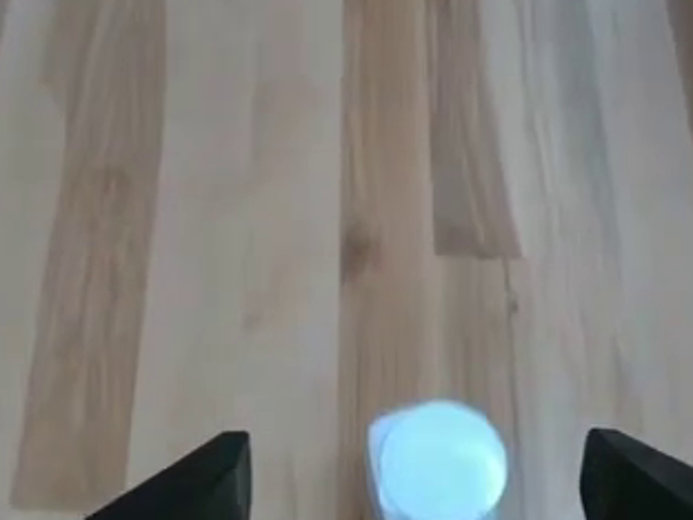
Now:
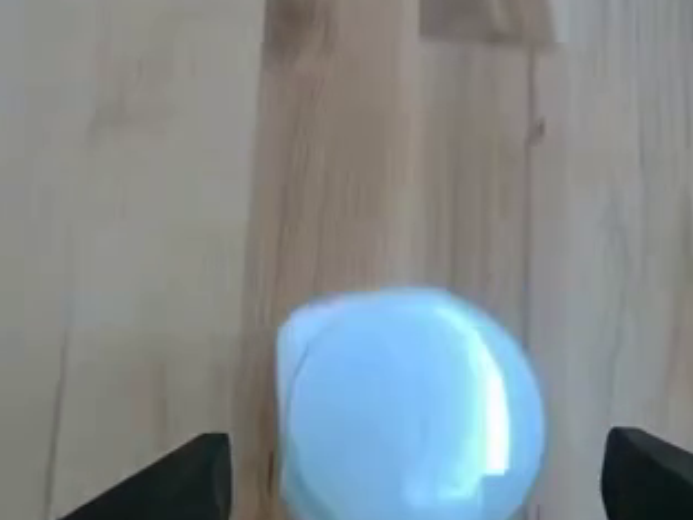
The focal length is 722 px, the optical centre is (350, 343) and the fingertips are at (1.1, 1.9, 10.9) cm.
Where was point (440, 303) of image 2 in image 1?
[459, 408]
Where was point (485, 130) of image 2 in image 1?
[480, 309]
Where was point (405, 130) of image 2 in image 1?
[430, 313]
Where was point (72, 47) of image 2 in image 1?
[227, 282]
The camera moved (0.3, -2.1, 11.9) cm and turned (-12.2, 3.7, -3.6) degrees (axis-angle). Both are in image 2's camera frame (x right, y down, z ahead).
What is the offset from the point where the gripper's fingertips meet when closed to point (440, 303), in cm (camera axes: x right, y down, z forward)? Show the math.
In image 1: (459, 408)
Lens distortion: small
With the camera's turn undone = (459, 408) rotated by (12.2, -3.7, 3.6) degrees = (412, 259)
Shift in y = 259 - 303 = -44 px
Pixels from centre = 259 - 343 = -84 px
Depth = (focal length × move down - pixels from centre × move ahead) / shift = (722 × (-2.1) - (-84) × 11.9) / (-44) = (-1516.2 - (-999.6)) / (-44) = -516.6 / (-44) = 11.7 cm
Right of the camera = (x - centre x) × depth / focal length = (440 - 350) × 11.7 / 722 = 1.5 cm
Down from the camera = (y - centre y) × depth / focal length = (303 - 343) × 11.7 / 722 = -0.6 cm
Offset = (right, down, depth) - fingertips = (1.5, -0.6, 11.7) - (1.1, 1.9, 10.9) = (0.4, -2.5, 0.8) cm
Would closing now pinch that exact spot? no
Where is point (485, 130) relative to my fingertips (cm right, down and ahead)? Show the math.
In image 1: (480, 309)
Lens distortion: small
With the camera's turn undone = (480, 309) rotated by (12.2, -3.7, 3.6) degrees = (442, 159)
Shift in x = 442 - 485 = -43 px
Pixels from centre = 442 - 350 = 92 px
Depth = (focal length × move right - pixels from centre × move ahead) / shift = (722 × 0.3 - 92 × 11.9) / (-43) = (216.6 - 1094.8) / (-43) = -878.2 / (-43) = 20.4 cm
Right of the camera = (x - centre x) × depth / focal length = (485 - 350) × 20.4 / 722 = 3.8 cm
Down from the camera = (y - centre y) × depth / focal length = (130 - 343) × 20.4 / 722 = -6.0 cm
Offset = (right, down, depth) - fingertips = (3.8, -6.0, 20.4) - (1.1, 1.9, 10.9) = (2.7, -7.9, 9.5) cm
Would closing now pinch that exact spot? no
